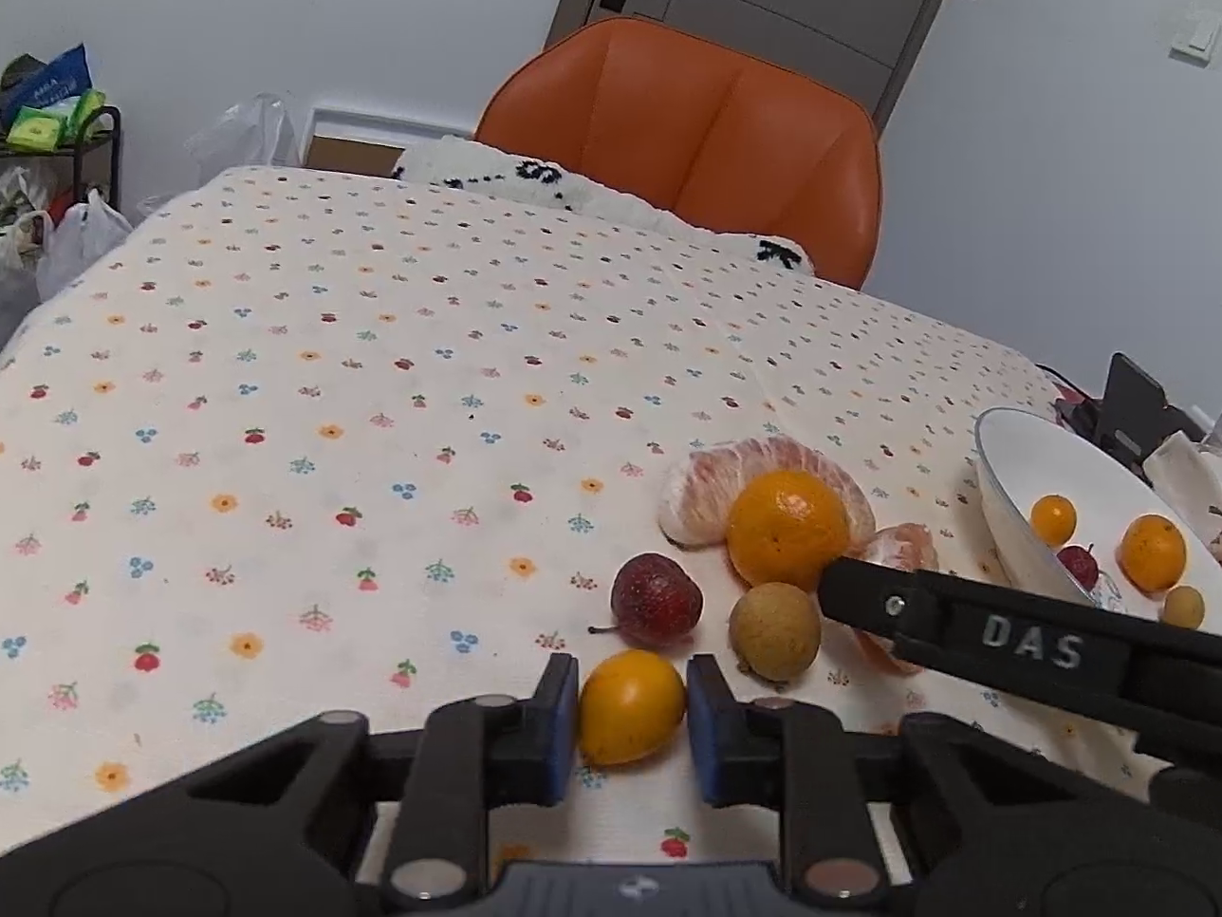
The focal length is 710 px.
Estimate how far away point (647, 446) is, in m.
0.26
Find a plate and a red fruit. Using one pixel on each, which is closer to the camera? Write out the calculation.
Plate: at (1030, 458), depth: about 33.6 cm
Red fruit: at (656, 605), depth: about 17.8 cm
Comparison: 17.8 < 33.6
Closer: red fruit
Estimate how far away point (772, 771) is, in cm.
10.0
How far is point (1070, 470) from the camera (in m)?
0.35
